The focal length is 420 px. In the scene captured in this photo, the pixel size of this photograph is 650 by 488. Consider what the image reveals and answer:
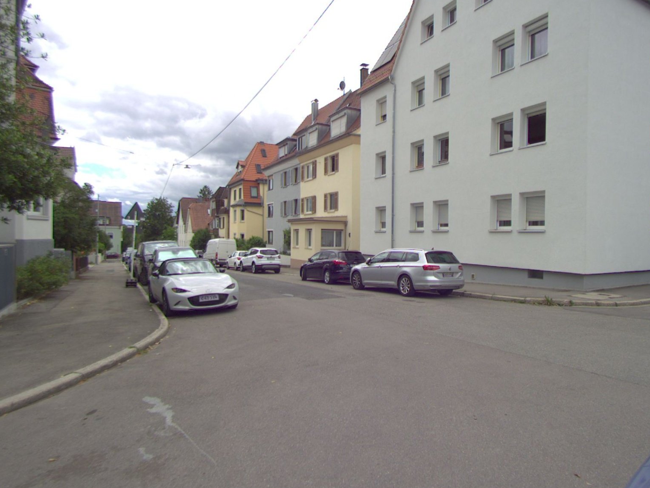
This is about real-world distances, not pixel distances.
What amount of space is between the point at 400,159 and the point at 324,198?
47.2 ft

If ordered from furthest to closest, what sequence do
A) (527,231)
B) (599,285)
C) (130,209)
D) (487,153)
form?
(130,209), (487,153), (527,231), (599,285)

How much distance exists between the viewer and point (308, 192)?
1489 inches

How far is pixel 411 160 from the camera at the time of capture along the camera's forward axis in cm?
2024

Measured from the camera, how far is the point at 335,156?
3293cm

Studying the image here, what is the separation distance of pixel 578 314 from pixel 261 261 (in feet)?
68.1

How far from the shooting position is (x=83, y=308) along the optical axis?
33.4ft

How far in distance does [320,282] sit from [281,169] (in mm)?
27140

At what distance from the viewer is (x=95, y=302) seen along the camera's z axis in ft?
37.7

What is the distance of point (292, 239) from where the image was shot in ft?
113

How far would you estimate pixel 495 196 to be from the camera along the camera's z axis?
52.2 ft

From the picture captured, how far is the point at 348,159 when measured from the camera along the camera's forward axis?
31.1 meters

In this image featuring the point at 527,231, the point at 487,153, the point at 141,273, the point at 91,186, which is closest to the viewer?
the point at 527,231

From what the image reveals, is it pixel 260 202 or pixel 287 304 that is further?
pixel 260 202

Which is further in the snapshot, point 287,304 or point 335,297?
point 335,297

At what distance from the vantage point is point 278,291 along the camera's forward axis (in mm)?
14054

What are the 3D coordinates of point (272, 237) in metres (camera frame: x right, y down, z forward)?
(-5.85, -0.68, 46.99)

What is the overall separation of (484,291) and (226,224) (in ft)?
189

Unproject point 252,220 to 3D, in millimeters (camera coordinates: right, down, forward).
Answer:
(-9626, -3027, 56206)

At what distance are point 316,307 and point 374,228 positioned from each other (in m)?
13.4

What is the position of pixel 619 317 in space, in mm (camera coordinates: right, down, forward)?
(6215, 1481, 8906)

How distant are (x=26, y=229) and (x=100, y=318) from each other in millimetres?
8210
